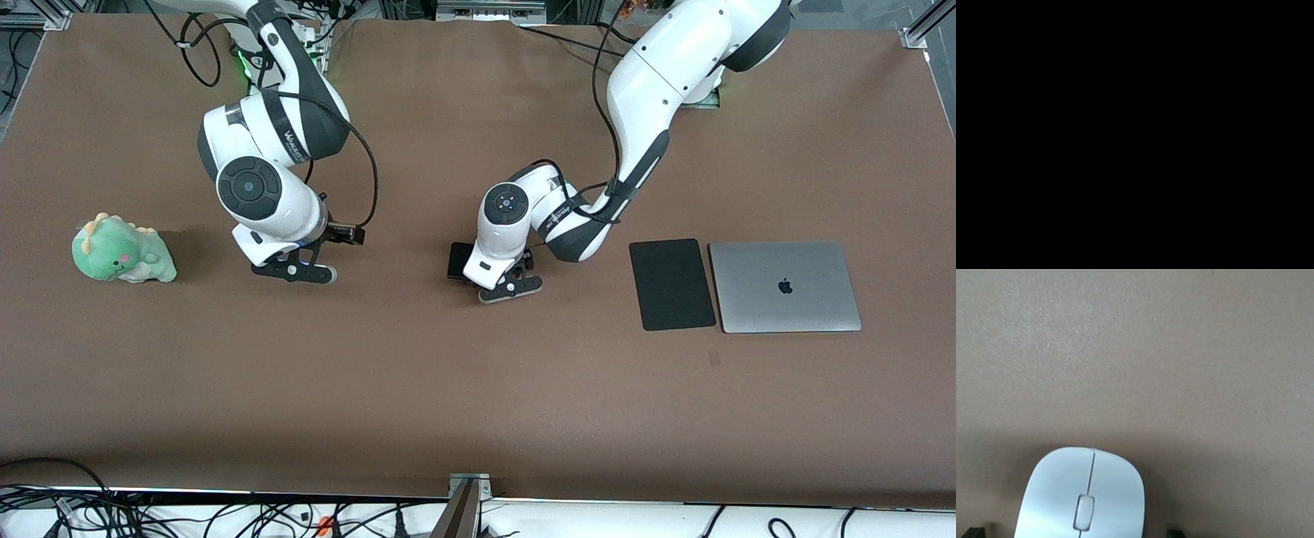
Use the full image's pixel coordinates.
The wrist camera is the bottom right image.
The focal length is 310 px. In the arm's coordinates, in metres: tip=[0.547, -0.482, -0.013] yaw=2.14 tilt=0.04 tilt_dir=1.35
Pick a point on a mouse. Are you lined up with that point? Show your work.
Mouse: at (1077, 531)
Spot straight below the gripper: (1076, 536)
Gap right in the picture: about 0.002 m
Gap up in the picture: about 0.014 m
Picture right, in the arm's axes = (cos(yaw), sin(yaw)) = (cos(2.14), sin(2.14)) = (-0.539, 0.842)
Picture up, in the arm's axes = (-sin(yaw), cos(yaw)) = (-0.842, -0.539)
Move = gap right * picture right + gap up * picture up = 0.002 * (-0.539, 0.842) + 0.014 * (-0.842, -0.539) = (-0.013, -0.006) m
New position = tip + move = (0.547, -0.482) + (-0.013, -0.006) = (0.534, -0.488) m
Length of the move = sqrt((-0.013)^2 + (-0.006)^2) = 0.014 m
Lined up (within 0.02 m)? 0.014 < 0.02, so yes
